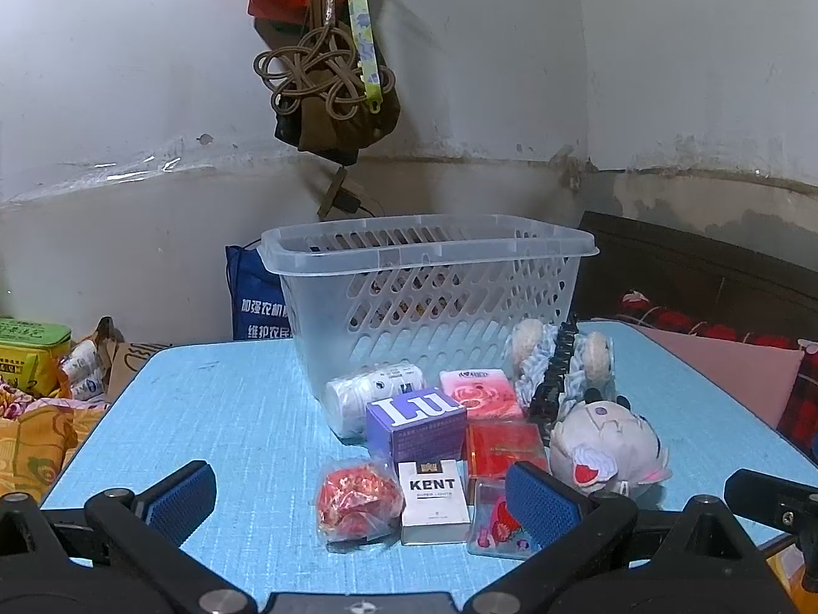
Q: If the round plush @ [607, 447] stays put and the white roll @ [371, 388] is nudged so they touch, which way is the white roll @ [371, 388] nudged, right or left, as the camera sees it?
A: Right.
Q: True or false: from the camera, it is false that the round plush @ [607, 447] is right of the white roll @ [371, 388]?
A: False.
